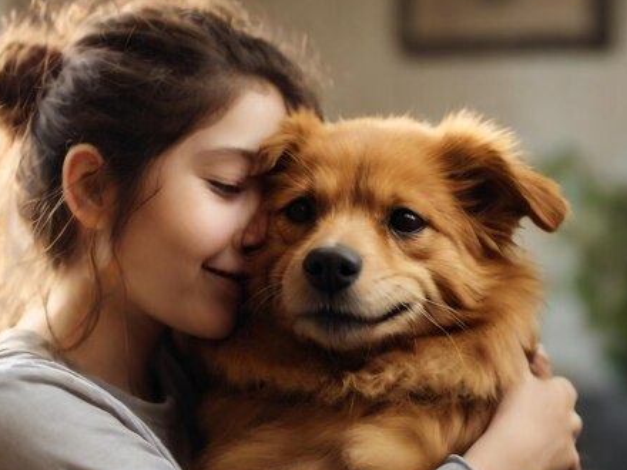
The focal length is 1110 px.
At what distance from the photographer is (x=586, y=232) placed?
5030 mm

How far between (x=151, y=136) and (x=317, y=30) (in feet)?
13.3

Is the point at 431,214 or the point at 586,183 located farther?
the point at 586,183

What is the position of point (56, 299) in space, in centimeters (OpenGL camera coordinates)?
(-36, -9, -152)

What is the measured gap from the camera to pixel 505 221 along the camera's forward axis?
1.53 metres

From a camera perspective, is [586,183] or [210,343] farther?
[586,183]

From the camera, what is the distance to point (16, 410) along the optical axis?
48.7 inches

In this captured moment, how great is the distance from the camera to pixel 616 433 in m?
4.47

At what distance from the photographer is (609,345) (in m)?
4.94

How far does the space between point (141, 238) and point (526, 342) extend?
53 cm

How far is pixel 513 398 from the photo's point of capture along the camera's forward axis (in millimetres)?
1432

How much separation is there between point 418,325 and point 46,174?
0.56 meters

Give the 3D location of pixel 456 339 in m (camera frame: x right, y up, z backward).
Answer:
(0.19, -0.14, -1.44)

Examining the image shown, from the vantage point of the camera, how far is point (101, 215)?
4.87ft

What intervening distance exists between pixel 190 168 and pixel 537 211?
1.51 ft

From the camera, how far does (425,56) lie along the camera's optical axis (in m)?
5.35

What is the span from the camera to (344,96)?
5.41m

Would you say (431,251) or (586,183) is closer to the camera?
(431,251)

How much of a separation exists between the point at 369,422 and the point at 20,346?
447mm

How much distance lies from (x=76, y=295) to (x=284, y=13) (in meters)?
4.05

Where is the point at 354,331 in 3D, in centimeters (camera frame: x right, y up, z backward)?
(5, -12, -140)
